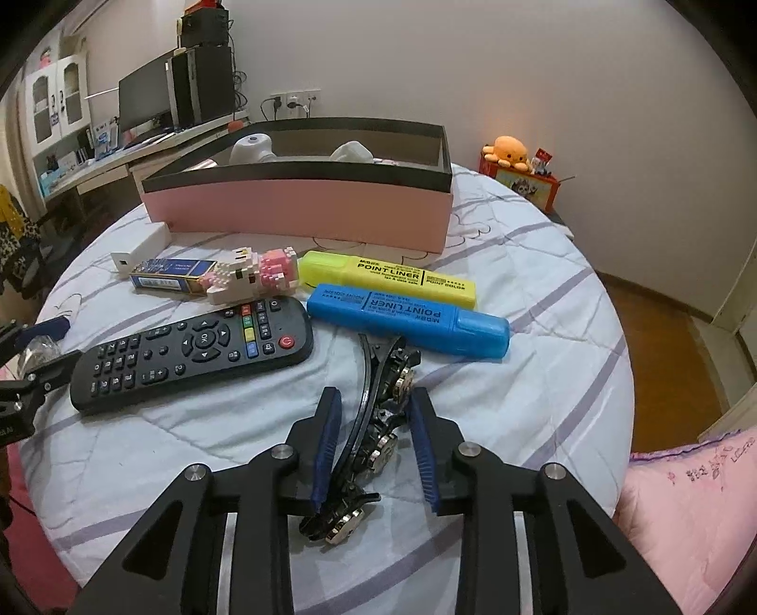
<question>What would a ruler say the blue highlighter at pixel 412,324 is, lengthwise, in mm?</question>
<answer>102mm</answer>
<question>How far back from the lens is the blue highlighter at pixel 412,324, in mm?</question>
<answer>133mm</answer>
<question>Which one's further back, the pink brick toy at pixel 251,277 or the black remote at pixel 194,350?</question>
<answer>the pink brick toy</answer>
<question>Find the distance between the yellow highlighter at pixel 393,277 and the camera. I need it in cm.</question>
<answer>15.7cm</answer>
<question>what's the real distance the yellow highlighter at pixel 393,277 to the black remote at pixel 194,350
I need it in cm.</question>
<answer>11.0cm</answer>
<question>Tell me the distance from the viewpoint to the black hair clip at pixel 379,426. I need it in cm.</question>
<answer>10.6cm</answer>
